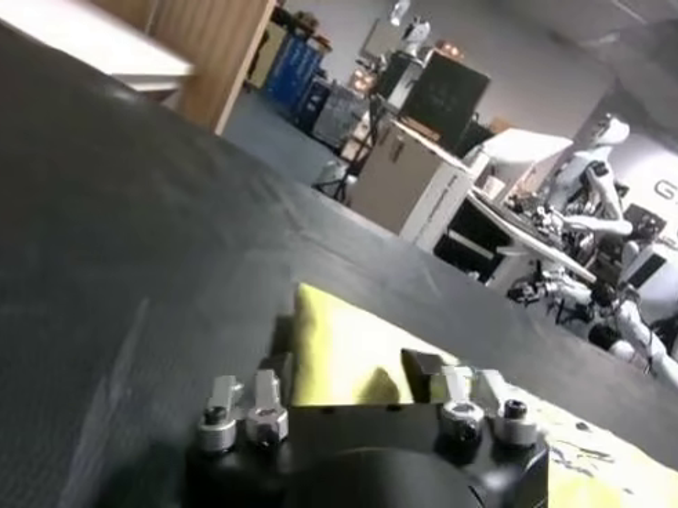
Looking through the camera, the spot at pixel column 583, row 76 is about 665.5cm away.
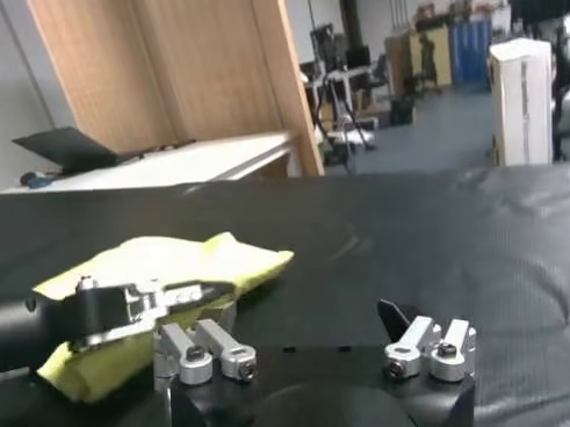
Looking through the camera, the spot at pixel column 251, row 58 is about 159.8cm away.
